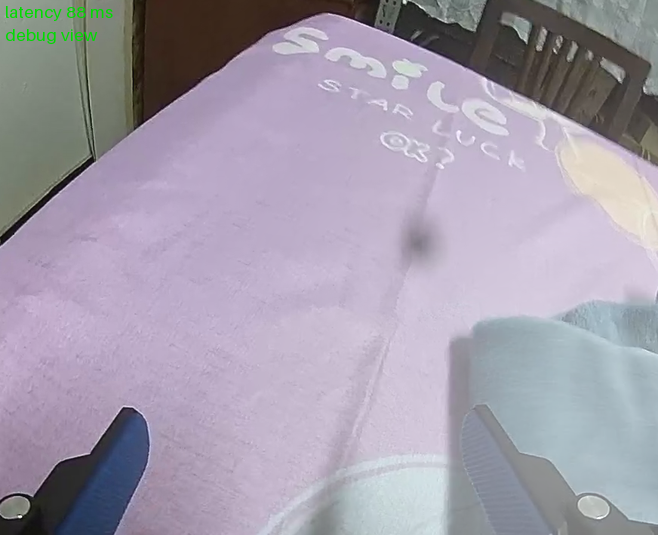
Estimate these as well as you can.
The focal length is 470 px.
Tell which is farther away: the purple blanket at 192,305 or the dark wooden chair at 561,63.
The dark wooden chair
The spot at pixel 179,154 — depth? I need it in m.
Approx. 0.268 m
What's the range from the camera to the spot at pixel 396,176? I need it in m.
Approx. 0.302 m
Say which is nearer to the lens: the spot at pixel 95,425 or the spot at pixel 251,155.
The spot at pixel 95,425
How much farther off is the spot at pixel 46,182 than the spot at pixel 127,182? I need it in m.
Approx. 0.782 m
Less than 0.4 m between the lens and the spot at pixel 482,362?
Yes
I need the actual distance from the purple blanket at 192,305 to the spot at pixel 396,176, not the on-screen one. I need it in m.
Approx. 0.168 m
